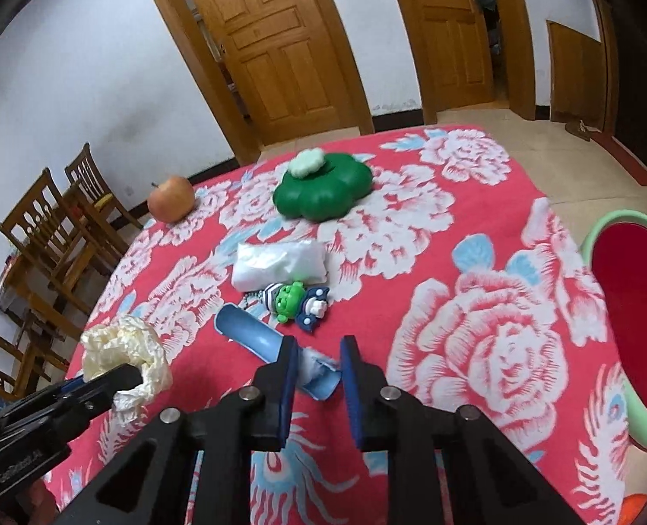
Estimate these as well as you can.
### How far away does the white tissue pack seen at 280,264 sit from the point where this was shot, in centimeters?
17.5 cm

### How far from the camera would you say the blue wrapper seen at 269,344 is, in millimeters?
131 mm

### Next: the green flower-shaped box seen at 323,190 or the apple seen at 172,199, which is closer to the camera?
the green flower-shaped box

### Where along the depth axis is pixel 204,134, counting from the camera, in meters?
1.604 m

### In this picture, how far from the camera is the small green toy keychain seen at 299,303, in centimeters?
16.2 cm

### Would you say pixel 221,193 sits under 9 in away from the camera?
no

